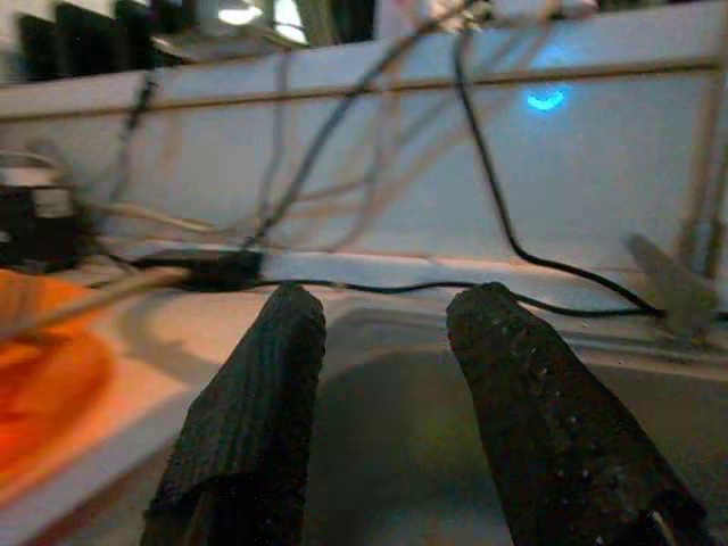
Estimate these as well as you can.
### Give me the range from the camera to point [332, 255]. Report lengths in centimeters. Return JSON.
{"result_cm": 49}

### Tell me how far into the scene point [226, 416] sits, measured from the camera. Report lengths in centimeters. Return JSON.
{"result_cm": 6}

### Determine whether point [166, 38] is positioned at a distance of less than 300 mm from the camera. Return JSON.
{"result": false}

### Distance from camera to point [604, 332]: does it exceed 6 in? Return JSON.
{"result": true}

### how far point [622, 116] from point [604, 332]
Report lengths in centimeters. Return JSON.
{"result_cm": 17}

